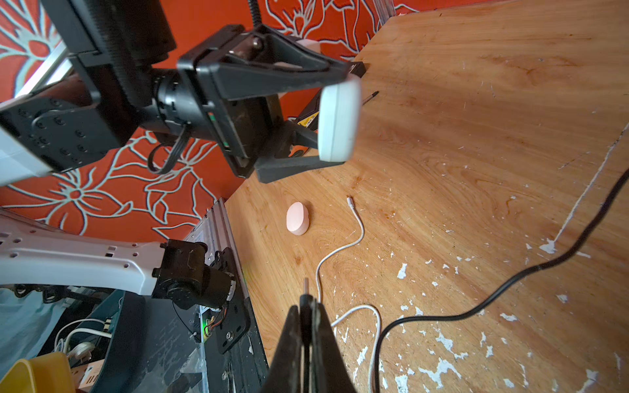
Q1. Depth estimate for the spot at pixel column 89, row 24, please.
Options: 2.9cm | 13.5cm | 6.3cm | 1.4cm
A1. 13.5cm

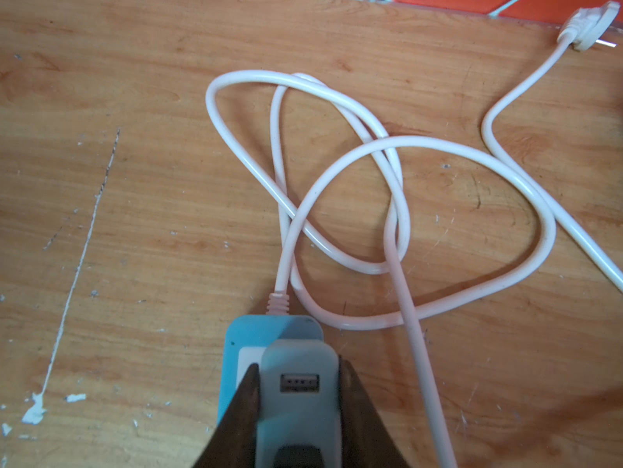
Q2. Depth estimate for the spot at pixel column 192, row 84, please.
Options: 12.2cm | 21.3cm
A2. 21.3cm

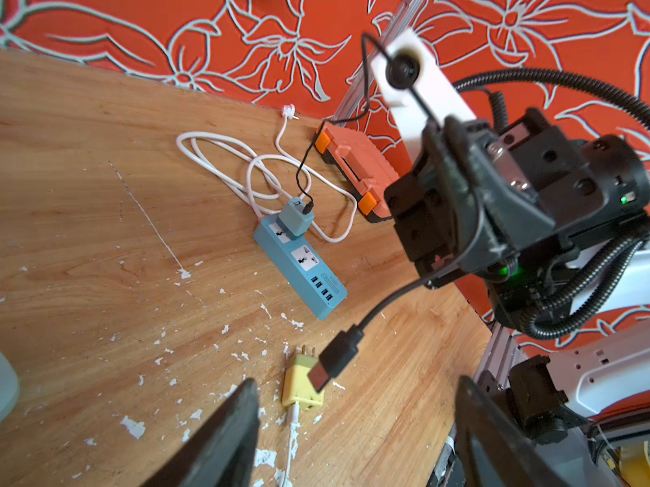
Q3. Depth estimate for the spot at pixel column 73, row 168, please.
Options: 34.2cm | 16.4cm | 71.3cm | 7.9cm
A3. 34.2cm

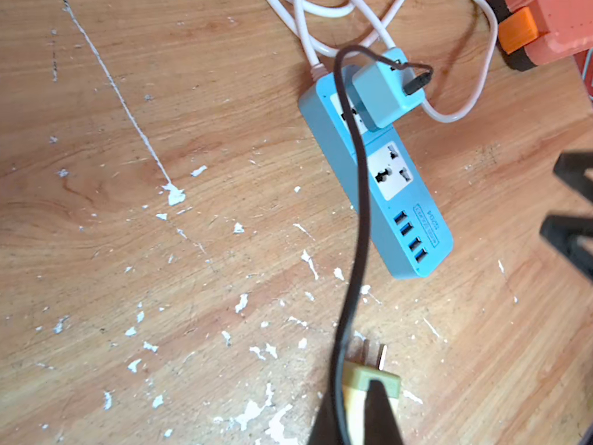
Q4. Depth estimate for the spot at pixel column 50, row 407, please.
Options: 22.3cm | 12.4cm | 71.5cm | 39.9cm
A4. 22.3cm

